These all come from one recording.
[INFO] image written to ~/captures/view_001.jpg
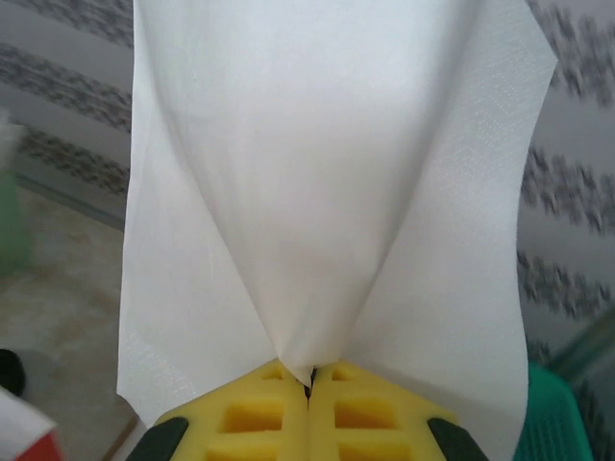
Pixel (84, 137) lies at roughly 65.1 cm from the camera.
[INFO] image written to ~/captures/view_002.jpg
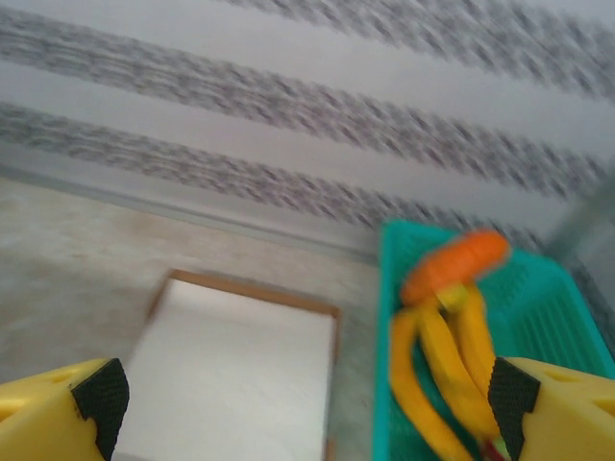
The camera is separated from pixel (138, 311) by 45.7 cm.
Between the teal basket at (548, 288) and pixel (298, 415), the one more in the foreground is pixel (298, 415).
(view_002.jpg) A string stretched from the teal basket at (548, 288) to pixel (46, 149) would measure 76.7 cm.
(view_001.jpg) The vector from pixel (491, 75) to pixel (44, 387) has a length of 54.4 cm.
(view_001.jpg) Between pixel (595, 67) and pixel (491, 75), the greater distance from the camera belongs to pixel (595, 67).
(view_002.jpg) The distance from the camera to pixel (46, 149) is 58.2 cm.
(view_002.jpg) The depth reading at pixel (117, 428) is 9.0 cm.
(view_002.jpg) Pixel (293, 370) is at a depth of 39.9 cm.
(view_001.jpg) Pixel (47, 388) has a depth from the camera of 44.2 cm.
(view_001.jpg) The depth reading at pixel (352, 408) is 7.1 cm.
